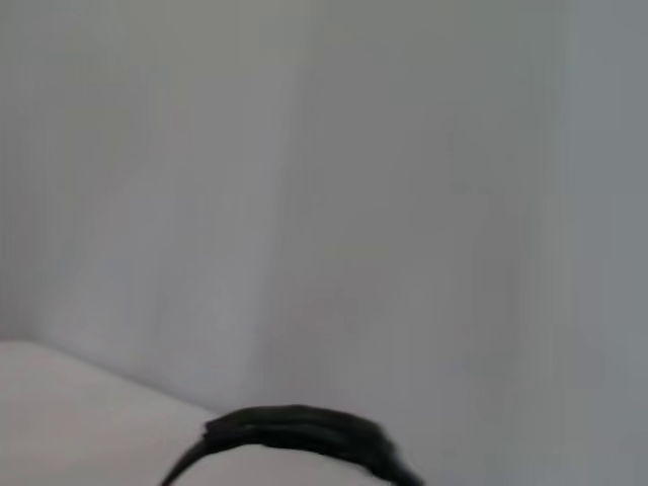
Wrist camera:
Could you estimate how far the spot at pixel (428, 274) is from the camera?
a: 80.0 centimeters
b: 35.0 centimeters
c: 52.9 centimeters
Answer: c
So how far away from us is the spot at pixel (378, 191) in this picture?
a: 34.9 centimeters
b: 13.5 centimeters
c: 56.0 centimeters
d: 21.7 centimeters
Answer: c
Estimate how far from the lens the spot at pixel (191, 386) is.
a: 37.7 centimeters
b: 71.5 centimeters
c: 257.3 centimeters
d: 135.6 centimeters
Answer: b
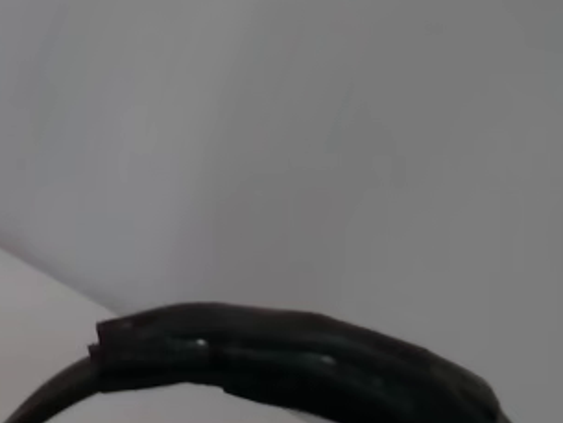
Could you estimate how far the spot at pixel (305, 74) is from the camera?
a: 57.2 centimeters
b: 12.2 centimeters
c: 26.5 centimeters
Answer: a
So how far away from us is the spot at pixel (311, 289) in this picture?
a: 28.1 centimeters
b: 57.4 centimeters
c: 13.7 centimeters
d: 117.4 centimeters
Answer: b
Estimate how far from the lens the spot at pixel (63, 193) is.
a: 41.0 centimeters
b: 69.7 centimeters
Answer: b
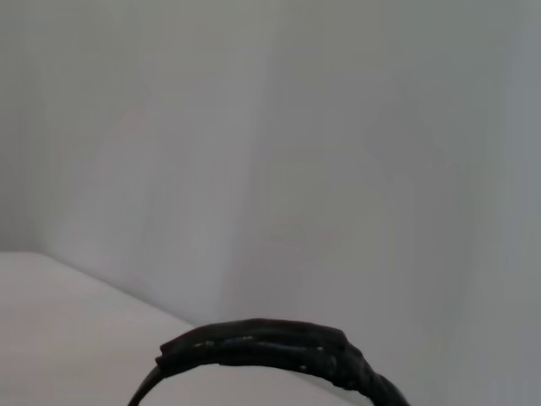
Could you estimate how far the spot at pixel (469, 282) is from the camera?
a: 45.2 centimeters
b: 90.3 centimeters
c: 180.3 centimeters
d: 22.6 centimeters
Answer: a
So how far away from us is the spot at pixel (308, 82) in this picture?
a: 55.9 centimeters
b: 101.5 centimeters
Answer: a
Estimate how far from the lens the spot at pixel (126, 304) is.
a: 36.8 centimeters
b: 69.7 centimeters
Answer: b
